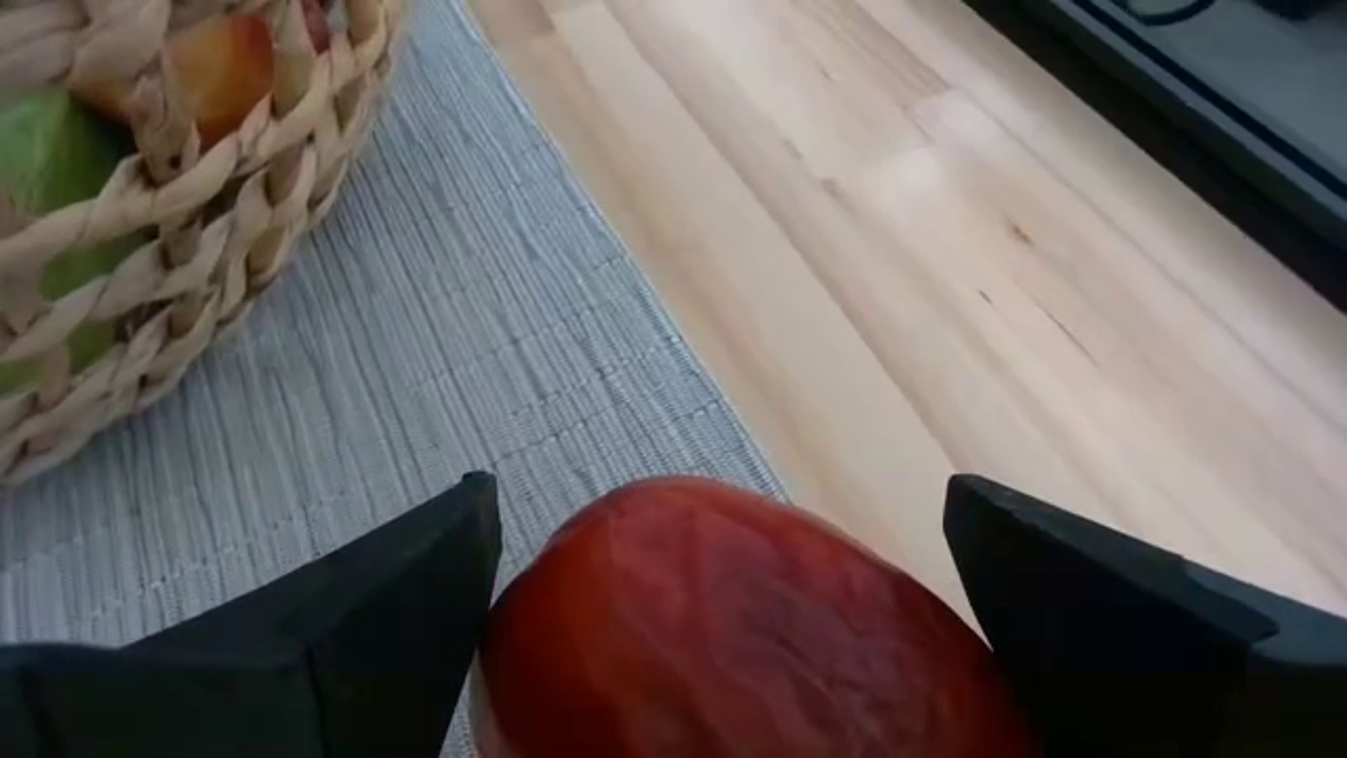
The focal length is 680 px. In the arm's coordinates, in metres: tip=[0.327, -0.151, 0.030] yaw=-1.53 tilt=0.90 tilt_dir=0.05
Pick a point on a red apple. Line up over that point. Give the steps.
Red apple: pixel (735, 630)
Where the gripper would land: (734, 498)
Offset right in the picture ≈ -0.002 m
Offset up in the picture ≈ -0.025 m
Picture right, in the arm's axes = (cos(yaw), sin(yaw)) = (cos(-1.53), sin(-1.53)) = (0.041, -0.999)
Picture up, in the arm's axes = (-sin(yaw), cos(yaw)) = (0.999, 0.041)
Move = offset right · picture right + offset up · picture up = -0.002 · (0.041, -0.999) + (-0.025) · (0.999, 0.041) = (-0.025, 0.001) m
Target = tip + move = (0.327, -0.151) + (-0.025, 0.001) = (0.302, -0.150) m
Distance to move = √((-0.025)² + 0.001²) = 0.025 m
Lined up before the move (within 0.02 m)? 0.025 ≥ 0.02, so no
